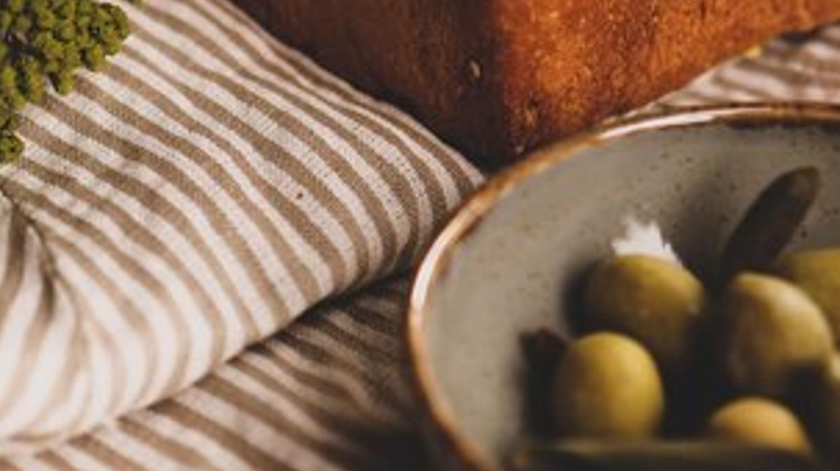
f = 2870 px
grip width for the green olive near x=769, y=336: 19 millimetres
the green olive near x=769, y=336 observed depth: 482 millimetres
